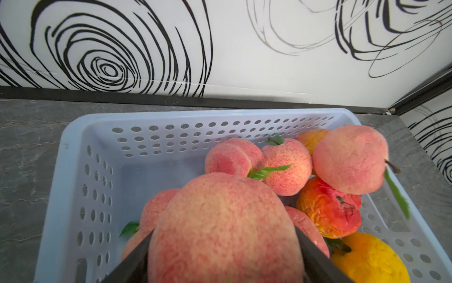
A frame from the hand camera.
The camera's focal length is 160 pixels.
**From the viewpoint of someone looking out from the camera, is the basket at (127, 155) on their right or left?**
left

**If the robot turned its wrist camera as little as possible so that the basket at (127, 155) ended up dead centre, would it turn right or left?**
left

